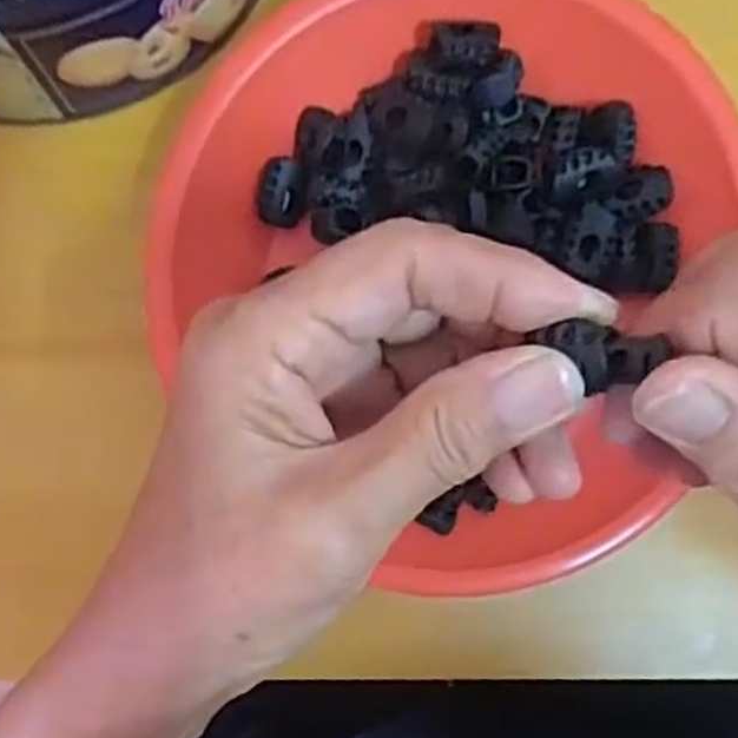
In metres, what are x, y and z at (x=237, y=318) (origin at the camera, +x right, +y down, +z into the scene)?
(-0.028, -0.009, 0.200)

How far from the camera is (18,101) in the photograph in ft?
1.054

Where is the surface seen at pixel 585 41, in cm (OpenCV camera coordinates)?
(6.7, -9.9, 32.9)

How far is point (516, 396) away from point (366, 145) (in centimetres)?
15.7

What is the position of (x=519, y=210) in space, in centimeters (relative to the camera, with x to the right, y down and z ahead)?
(4.7, -4.7, 31.8)

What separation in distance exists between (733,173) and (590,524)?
11.8 centimetres

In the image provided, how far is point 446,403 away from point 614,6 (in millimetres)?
179

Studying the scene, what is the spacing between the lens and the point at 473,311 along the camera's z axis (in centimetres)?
20.4

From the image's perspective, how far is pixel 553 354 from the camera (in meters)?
0.202

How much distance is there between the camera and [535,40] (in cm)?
33.1

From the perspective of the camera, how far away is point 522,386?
0.667 ft

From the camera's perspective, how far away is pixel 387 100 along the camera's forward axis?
0.327 m

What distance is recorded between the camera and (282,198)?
13.00 inches

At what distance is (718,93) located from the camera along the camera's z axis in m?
0.321

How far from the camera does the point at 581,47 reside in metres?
0.329
